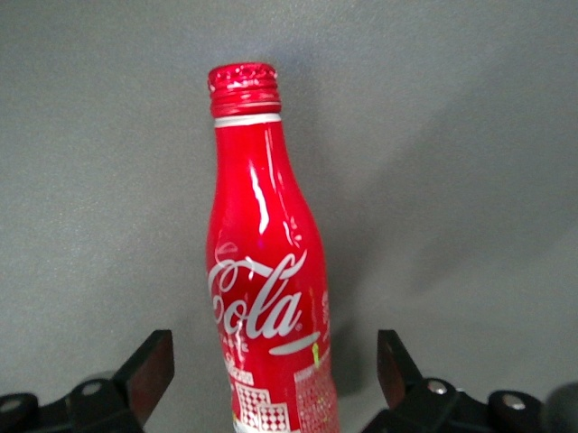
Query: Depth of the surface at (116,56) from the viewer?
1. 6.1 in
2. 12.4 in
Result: 1
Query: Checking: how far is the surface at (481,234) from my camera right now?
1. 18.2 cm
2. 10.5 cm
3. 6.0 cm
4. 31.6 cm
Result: 1
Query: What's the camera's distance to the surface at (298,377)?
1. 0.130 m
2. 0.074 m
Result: 1
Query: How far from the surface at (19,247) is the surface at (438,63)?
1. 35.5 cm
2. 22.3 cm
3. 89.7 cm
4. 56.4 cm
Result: 2
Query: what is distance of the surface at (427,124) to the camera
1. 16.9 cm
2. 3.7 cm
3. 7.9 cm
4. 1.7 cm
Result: 1
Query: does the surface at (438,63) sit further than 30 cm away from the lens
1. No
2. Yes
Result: 1
